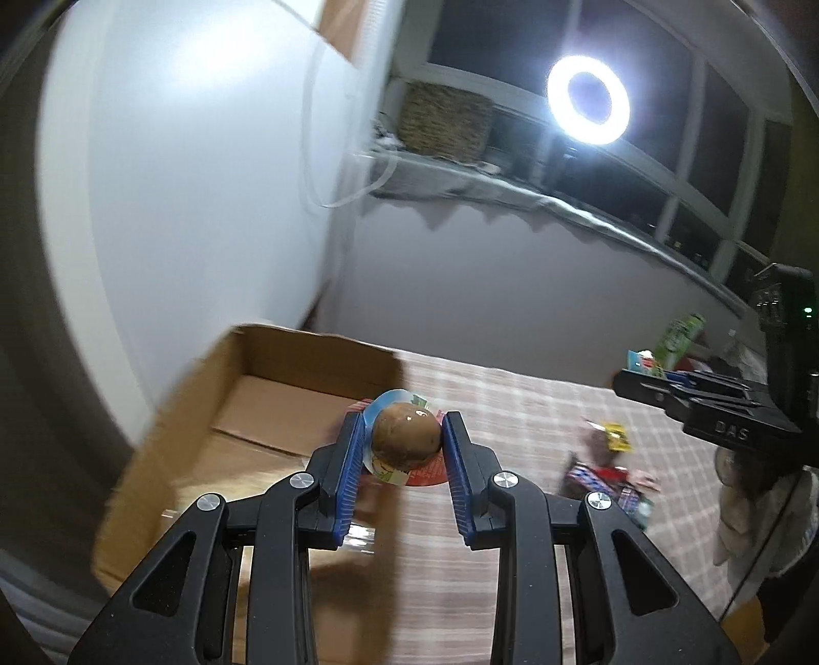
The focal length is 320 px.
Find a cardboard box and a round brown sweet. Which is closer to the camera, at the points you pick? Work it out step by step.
Cardboard box: pixel (271, 393), depth: about 28.1 cm
Round brown sweet: pixel (405, 430), depth: about 11.2 cm
Depths: 11.2 < 28.1
Closer: round brown sweet
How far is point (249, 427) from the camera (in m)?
0.243
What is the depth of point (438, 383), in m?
0.347
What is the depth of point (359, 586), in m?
0.158
